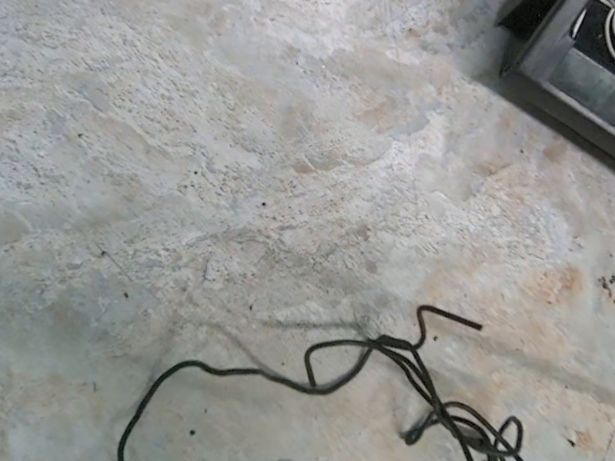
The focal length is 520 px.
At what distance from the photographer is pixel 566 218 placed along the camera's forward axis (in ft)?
0.822

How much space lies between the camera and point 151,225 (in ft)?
0.598

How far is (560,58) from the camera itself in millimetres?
216

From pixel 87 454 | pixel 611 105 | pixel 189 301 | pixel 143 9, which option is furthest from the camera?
pixel 611 105

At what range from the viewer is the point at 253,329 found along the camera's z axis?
0.610 ft

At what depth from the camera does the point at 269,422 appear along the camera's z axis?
0.180m

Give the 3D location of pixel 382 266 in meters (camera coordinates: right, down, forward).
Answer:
(0.030, 0.013, 0.210)

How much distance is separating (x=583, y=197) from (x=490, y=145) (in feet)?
0.179

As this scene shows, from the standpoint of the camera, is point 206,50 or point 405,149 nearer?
point 206,50

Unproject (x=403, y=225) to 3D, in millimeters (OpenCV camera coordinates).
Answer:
(40, -2, 218)

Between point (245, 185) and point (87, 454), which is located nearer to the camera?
point (87, 454)

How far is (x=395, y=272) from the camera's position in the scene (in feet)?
0.693

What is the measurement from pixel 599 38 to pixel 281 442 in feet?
0.862

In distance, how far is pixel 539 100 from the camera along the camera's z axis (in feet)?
0.747

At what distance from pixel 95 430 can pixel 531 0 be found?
24.7 cm

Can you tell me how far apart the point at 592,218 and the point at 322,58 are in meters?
0.150

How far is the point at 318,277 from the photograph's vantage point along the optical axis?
20.0cm

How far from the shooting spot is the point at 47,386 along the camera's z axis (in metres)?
0.160

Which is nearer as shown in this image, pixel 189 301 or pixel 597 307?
pixel 189 301

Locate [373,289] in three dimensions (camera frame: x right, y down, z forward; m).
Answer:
(0.025, 0.021, 0.206)

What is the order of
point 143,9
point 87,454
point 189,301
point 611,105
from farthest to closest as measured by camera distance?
1. point 611,105
2. point 143,9
3. point 189,301
4. point 87,454

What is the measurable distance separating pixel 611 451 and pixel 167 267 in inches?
7.68
